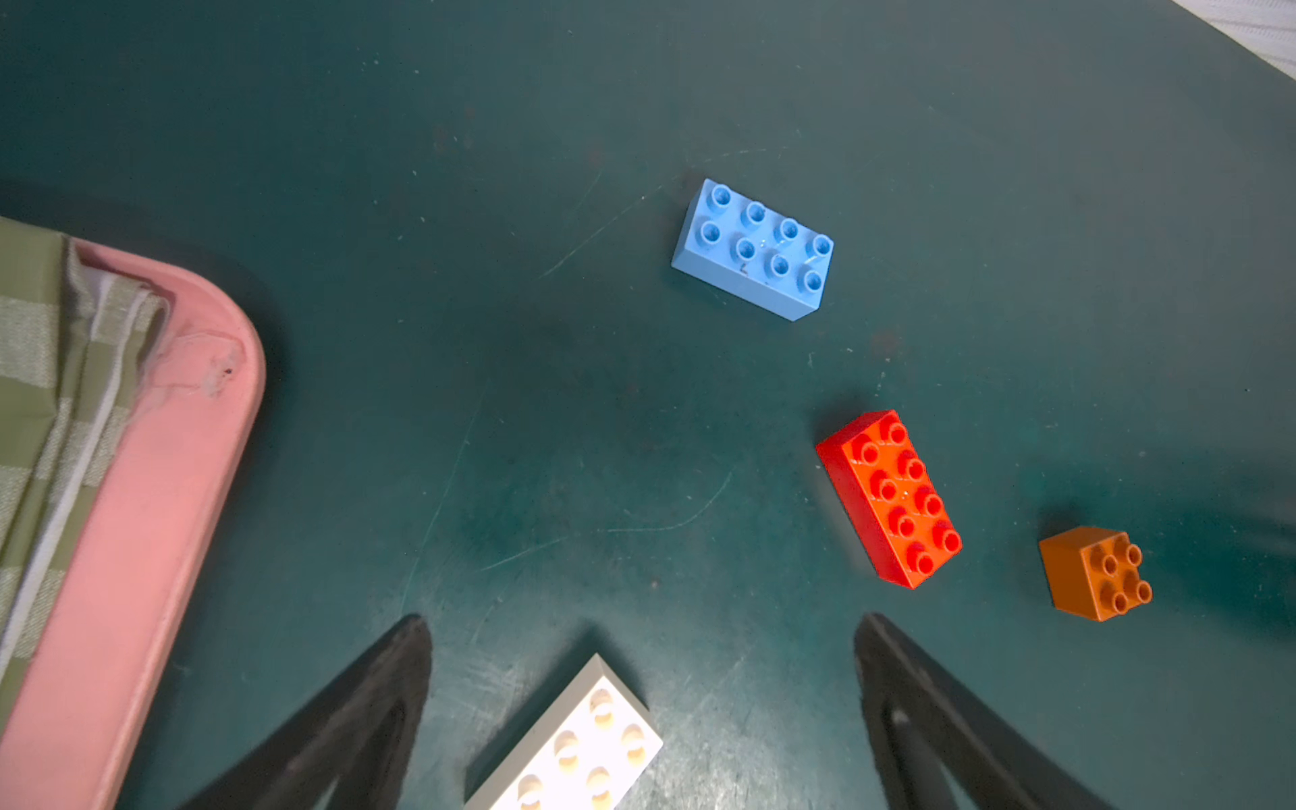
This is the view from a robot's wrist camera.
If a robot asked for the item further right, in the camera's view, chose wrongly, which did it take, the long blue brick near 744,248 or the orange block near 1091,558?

the long blue brick

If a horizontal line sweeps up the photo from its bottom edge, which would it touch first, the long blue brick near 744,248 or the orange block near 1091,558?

the orange block

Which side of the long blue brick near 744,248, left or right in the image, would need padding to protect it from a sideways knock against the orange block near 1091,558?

right

